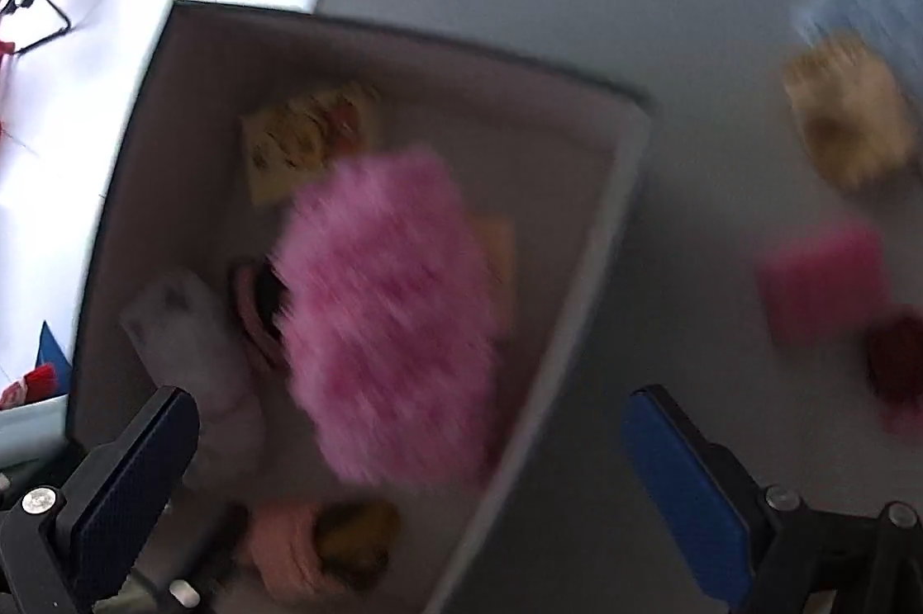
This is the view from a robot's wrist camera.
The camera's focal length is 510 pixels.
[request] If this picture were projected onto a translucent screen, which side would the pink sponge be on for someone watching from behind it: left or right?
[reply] left
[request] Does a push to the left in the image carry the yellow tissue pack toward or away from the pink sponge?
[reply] away from
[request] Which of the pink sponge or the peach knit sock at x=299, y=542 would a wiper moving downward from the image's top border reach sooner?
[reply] the pink sponge
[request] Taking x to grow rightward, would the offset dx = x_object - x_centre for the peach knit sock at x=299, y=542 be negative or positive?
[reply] negative
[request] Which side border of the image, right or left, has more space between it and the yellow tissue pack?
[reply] right
